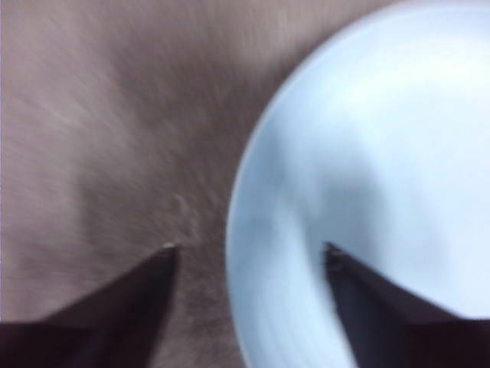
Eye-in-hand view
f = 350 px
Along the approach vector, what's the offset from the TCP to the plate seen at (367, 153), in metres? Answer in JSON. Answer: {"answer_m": 0.050}
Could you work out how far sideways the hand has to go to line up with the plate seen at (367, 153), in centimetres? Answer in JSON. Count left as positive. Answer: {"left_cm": -5.2}
